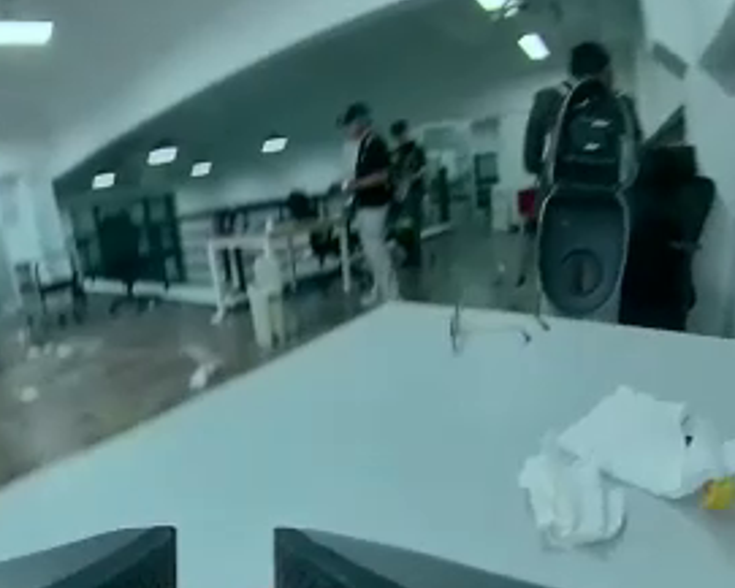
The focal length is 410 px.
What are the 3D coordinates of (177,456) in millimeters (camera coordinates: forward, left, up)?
(374, 188, -171)

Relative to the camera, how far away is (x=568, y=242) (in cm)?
148.9

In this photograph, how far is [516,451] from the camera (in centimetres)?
37.9

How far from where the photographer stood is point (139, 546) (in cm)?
7.3

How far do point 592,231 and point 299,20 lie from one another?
7.337 feet

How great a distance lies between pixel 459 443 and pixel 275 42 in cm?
301.8

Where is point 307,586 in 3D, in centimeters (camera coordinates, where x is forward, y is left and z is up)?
(8.2, 1.0, -6.7)

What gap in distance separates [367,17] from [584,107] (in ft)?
5.204

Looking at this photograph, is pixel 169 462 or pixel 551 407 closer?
pixel 169 462

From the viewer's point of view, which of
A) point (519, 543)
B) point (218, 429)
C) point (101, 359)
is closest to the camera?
point (519, 543)

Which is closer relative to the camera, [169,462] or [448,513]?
[448,513]

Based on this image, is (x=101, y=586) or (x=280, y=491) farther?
(x=280, y=491)

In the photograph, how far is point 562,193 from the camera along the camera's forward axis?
4.805 feet

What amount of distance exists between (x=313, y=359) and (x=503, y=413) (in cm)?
28.1

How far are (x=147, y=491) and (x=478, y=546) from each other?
28.5 cm

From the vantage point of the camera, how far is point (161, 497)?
1.022 ft

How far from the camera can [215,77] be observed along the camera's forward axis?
2.946 metres

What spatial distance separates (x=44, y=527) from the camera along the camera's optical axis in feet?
0.829

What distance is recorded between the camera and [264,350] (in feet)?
8.514

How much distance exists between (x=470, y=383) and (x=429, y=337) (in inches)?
6.72

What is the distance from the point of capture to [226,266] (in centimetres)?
358.6

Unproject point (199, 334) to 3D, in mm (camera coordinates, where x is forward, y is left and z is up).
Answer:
(2976, 1276, -313)

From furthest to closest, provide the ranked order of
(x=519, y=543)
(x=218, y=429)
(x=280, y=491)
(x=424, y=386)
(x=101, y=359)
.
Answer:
(x=101, y=359)
(x=424, y=386)
(x=218, y=429)
(x=280, y=491)
(x=519, y=543)
